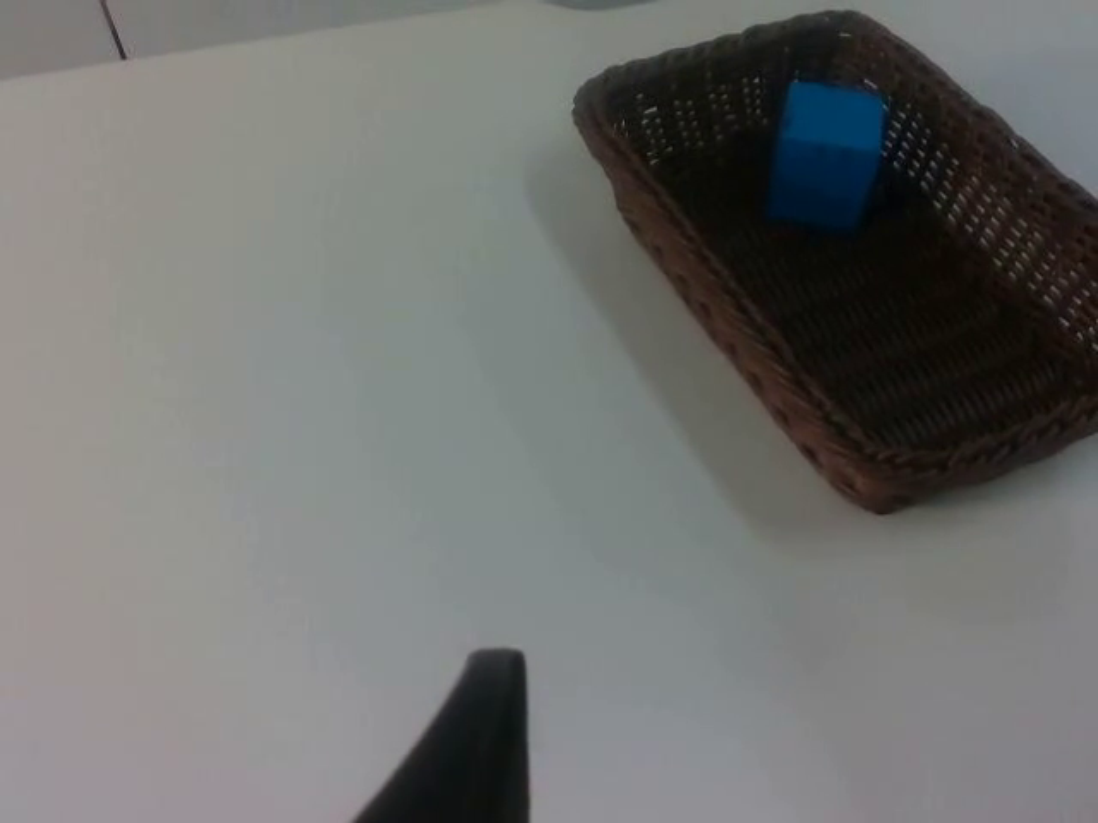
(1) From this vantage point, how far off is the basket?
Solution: 51.2 cm
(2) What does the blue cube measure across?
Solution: 5.1 cm
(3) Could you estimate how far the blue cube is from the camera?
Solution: 52.4 cm
